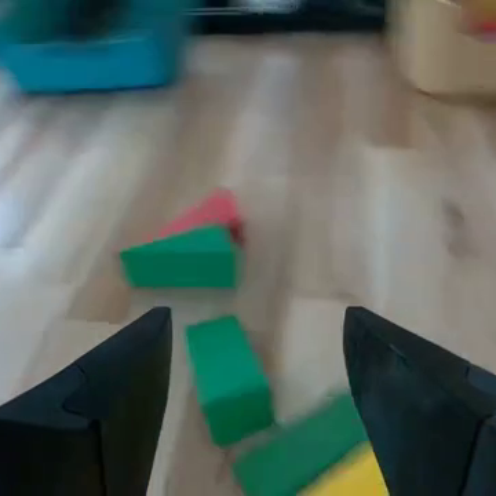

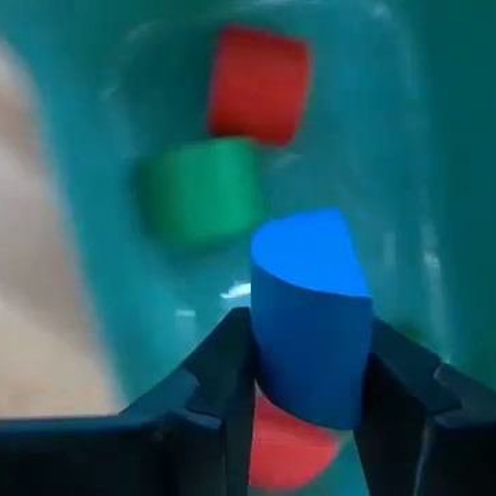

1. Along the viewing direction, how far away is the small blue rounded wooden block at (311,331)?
About 3.1in
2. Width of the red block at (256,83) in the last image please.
About 1.3in
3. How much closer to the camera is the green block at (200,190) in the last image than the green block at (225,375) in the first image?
1.8in
